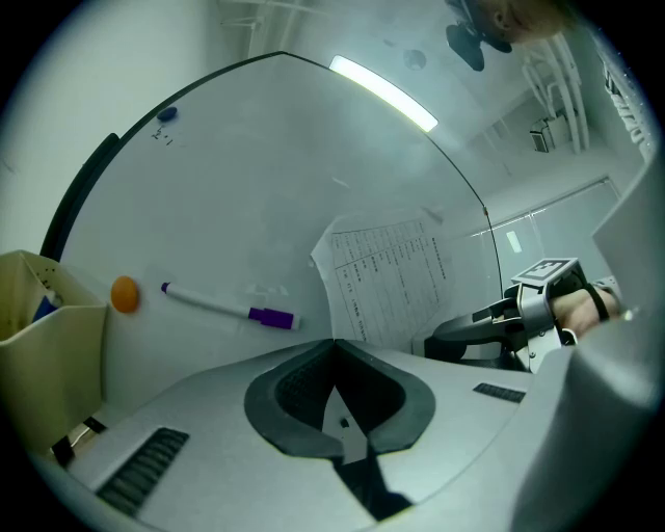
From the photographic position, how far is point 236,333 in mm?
108

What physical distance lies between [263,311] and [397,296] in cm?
15.3

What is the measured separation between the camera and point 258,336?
0.115 meters

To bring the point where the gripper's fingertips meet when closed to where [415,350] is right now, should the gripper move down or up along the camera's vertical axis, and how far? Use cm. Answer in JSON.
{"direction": "down", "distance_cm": 6.1}

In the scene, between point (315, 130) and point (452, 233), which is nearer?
point (315, 130)

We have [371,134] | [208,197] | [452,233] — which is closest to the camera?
[208,197]

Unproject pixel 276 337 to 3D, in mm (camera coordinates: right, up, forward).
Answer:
(-46, -61, 122)

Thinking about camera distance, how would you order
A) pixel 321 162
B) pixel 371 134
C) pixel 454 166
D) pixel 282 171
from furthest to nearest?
pixel 454 166
pixel 371 134
pixel 321 162
pixel 282 171

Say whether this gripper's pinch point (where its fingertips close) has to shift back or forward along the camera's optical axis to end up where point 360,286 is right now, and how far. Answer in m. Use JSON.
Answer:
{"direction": "forward", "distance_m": 0.056}

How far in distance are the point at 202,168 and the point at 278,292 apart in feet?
0.493

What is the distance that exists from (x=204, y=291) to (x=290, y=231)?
0.301 ft

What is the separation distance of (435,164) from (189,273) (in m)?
0.612

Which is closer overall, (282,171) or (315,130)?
(282,171)

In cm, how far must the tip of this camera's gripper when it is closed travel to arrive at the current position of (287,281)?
6.7

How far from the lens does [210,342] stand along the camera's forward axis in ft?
0.321

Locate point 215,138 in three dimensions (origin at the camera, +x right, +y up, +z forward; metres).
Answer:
(-0.136, 0.148, 0.128)

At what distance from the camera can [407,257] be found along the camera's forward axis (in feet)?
0.677

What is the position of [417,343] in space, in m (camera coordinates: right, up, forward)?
(0.113, -0.103, 0.180)

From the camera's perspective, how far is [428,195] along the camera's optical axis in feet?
0.953

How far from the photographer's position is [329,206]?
17.1 centimetres

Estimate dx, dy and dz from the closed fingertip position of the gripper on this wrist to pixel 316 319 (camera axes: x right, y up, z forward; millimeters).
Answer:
(-22, 3, 29)

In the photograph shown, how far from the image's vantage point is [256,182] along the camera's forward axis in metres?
0.140

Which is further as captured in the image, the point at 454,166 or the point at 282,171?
the point at 454,166

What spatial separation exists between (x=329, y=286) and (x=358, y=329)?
56 mm

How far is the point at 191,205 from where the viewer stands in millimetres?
110

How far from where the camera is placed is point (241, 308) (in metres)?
0.114

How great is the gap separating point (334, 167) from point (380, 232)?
10.6cm
